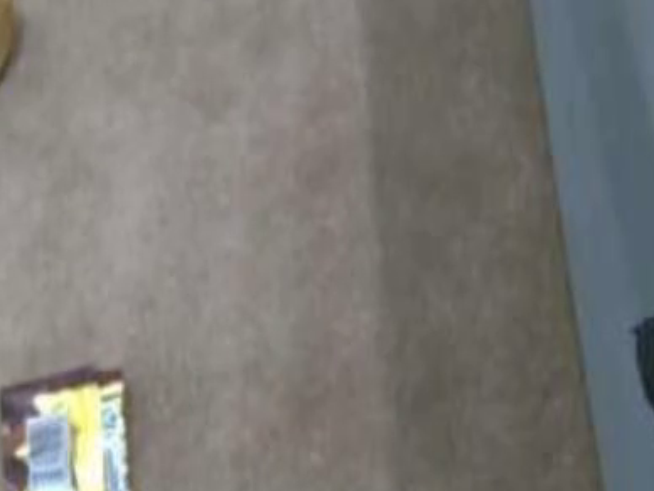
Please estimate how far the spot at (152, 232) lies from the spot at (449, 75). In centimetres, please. 23 cm
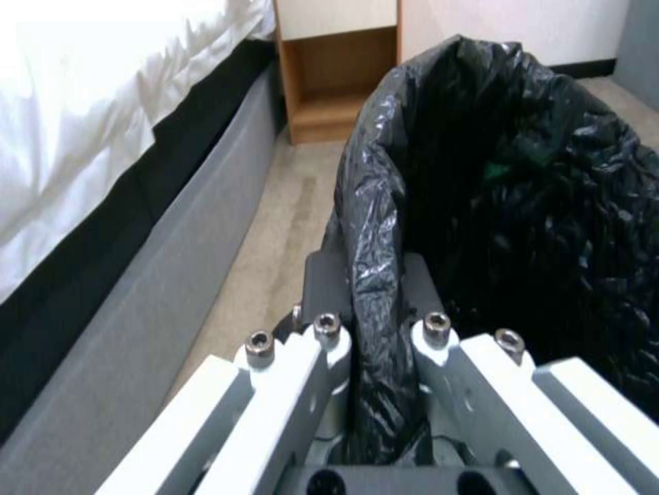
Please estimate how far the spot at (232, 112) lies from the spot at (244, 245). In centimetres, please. 29 cm
